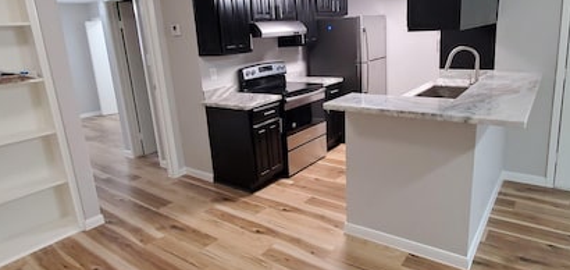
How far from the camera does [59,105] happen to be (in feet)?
9.44

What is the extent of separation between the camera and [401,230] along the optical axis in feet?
8.29

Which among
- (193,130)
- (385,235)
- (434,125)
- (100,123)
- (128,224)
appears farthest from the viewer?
(100,123)

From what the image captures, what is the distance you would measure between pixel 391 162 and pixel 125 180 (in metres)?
3.10

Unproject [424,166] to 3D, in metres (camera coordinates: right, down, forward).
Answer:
(0.90, 0.19, 2.30)

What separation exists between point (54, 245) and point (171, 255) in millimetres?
1000

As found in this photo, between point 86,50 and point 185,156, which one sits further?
point 86,50

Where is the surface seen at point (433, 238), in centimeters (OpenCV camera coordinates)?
(98, 67, 240)

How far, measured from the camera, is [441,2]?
211 centimetres

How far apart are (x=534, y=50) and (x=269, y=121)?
247 cm

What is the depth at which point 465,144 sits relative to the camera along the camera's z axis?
6.94 ft

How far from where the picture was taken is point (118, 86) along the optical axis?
4.72 meters

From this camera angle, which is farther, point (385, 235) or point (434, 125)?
point (385, 235)

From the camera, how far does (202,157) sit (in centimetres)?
399

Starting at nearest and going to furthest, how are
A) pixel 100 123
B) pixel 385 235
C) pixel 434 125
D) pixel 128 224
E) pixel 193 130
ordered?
pixel 434 125
pixel 385 235
pixel 128 224
pixel 193 130
pixel 100 123

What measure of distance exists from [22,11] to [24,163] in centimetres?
117

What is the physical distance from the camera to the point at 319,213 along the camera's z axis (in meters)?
3.11

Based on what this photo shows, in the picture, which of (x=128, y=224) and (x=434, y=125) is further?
(x=128, y=224)

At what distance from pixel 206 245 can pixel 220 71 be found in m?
1.85

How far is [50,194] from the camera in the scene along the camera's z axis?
3.15 metres

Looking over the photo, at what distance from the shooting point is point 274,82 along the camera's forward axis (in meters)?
4.43

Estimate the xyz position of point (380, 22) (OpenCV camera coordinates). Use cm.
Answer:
(128, -150, 468)

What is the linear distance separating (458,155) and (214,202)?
2.21 metres
